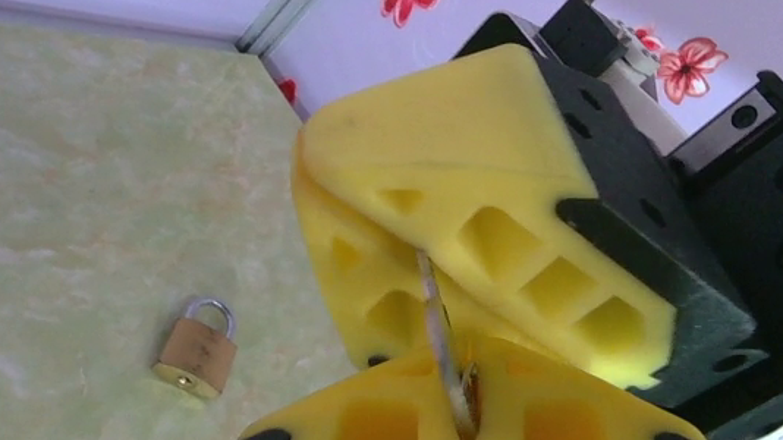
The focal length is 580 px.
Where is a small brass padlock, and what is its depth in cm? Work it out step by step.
Position in the image: (195, 349)
Endpoints: (170, 330), (233, 361)
Size in the image = sqrt((233 - 170)**2 + (361 - 330)**2) = 70 px
Physical size ~ 4.8 cm
Distance = focal length * physical size / size in the image = 580 * 4.8 / 70 = 39.8 cm
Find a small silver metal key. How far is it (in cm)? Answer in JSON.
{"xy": [450, 368], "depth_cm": 7.5}
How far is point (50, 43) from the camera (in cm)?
49.1
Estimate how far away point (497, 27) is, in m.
0.18
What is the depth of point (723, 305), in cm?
8.6
